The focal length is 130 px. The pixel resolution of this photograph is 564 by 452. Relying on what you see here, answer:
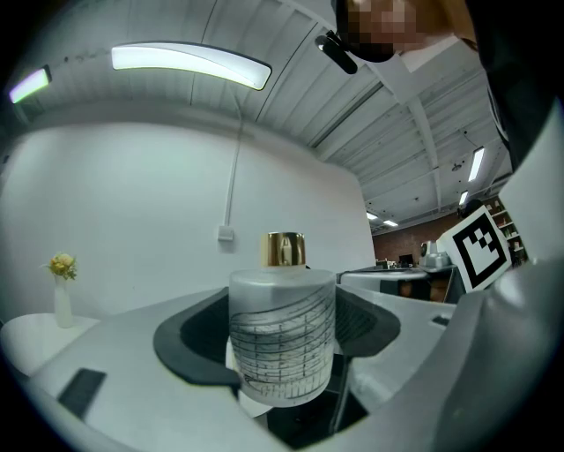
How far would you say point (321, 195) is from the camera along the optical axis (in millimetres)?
1281

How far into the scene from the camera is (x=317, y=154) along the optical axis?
1.450 metres

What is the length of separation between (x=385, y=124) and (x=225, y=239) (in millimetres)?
1911

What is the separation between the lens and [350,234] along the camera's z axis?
4.555 ft

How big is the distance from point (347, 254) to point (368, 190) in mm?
1892

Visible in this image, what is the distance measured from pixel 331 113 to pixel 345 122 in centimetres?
17.6

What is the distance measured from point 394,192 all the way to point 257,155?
3153 millimetres

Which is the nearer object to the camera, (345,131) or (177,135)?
(177,135)

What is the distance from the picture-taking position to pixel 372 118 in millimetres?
869

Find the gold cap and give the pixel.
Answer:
(285, 248)

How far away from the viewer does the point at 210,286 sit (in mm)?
657

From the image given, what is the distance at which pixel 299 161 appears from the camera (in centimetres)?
124.6

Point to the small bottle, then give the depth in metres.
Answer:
[282, 336], 0.053 metres

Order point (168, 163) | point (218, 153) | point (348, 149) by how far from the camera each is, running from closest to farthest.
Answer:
point (168, 163)
point (218, 153)
point (348, 149)

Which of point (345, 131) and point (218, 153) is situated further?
point (345, 131)

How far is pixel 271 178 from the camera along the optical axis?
3.355 feet

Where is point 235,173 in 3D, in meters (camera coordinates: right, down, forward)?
(-0.325, -0.367, 0.878)

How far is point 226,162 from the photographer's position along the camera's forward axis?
855 millimetres

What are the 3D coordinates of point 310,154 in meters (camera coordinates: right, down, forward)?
(0.326, -0.794, 1.379)
